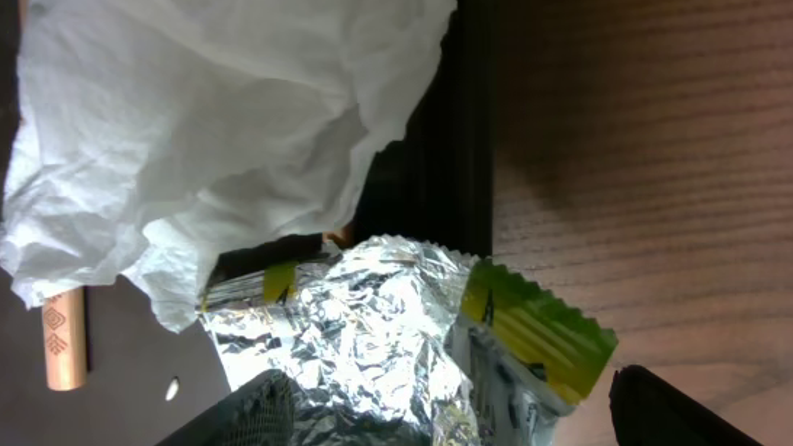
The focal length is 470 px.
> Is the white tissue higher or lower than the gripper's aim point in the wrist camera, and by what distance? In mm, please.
A correction of 59 millimeters up.
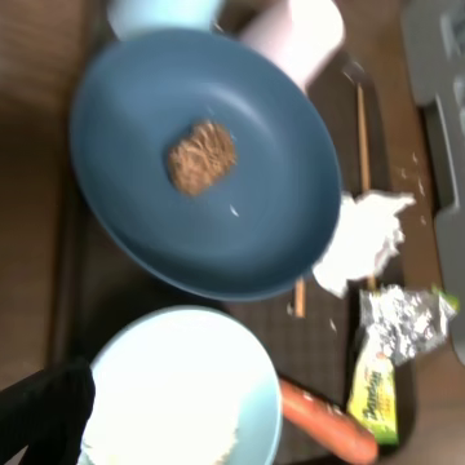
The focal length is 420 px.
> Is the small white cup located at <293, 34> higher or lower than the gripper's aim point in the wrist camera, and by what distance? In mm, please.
A correction of 68 millimeters up.
